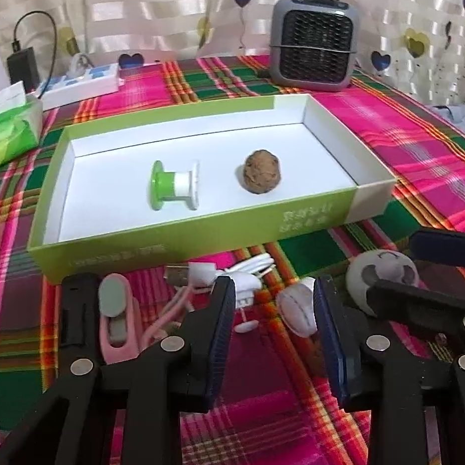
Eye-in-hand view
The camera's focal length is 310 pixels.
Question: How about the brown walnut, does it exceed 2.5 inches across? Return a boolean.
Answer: false

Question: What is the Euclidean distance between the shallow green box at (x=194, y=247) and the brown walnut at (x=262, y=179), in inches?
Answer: 2.9

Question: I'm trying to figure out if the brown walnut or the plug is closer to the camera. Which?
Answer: plug

